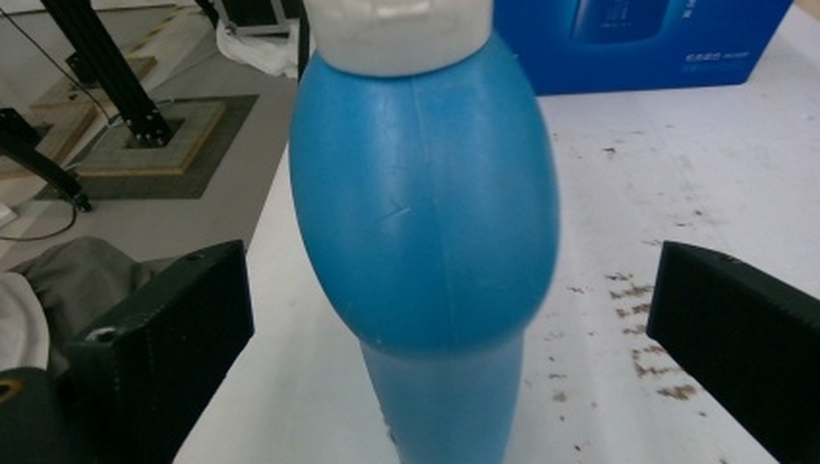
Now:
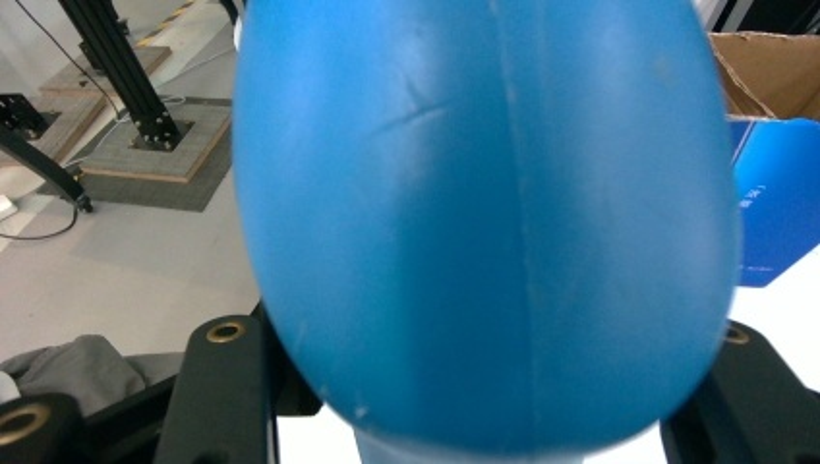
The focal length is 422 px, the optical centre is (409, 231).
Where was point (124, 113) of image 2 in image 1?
[116, 118]
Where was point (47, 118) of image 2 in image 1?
[40, 131]
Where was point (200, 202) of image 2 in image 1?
[196, 189]
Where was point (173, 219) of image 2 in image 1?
[171, 208]
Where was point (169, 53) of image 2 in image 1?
[154, 62]
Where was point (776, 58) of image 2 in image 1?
out of view
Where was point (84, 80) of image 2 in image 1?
[73, 94]
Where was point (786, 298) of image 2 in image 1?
[764, 88]
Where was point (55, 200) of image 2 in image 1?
[53, 203]
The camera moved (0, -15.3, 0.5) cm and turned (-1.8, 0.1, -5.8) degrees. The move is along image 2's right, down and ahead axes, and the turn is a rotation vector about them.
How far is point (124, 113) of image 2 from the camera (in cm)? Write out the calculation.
Match in image 1: (116, 118)
Lens distortion: small
Corrected for the turn = (116, 118) rotated by (1.8, -0.1, 5.8) degrees = (126, 74)
Parallax in y = 74 − 113 = -39 px
Pixels from centre = 74 − 231 = -157 px
Depth = (focal length × move down − pixels from centre × move ahead) ÷ parallax = (422 × (-15.3) − (-157) × 0.5) ÷ (-39) = (-6456.6 − (-78.5)) ÷ (-39) = -6378.1 ÷ (-39) = 163.5 cm
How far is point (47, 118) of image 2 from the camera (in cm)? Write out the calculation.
Match in image 1: (40, 131)
Lens distortion: small
Corrected for the turn = (40, 131) rotated by (1.8, -0.1, 5.8) degrees = (48, 79)
Parallax in y = 79 − 118 = -39 px
Pixels from centre = 79 − 231 = -152 px
Depth = (focal length × move down − pixels from centre × move ahead) ÷ parallax = (422 × (-15.3) − (-152) × 0.5) ÷ (-39) = (-6456.6 − (-76)) ÷ (-39) = -6380.6 ÷ (-39) = 163.6 cm
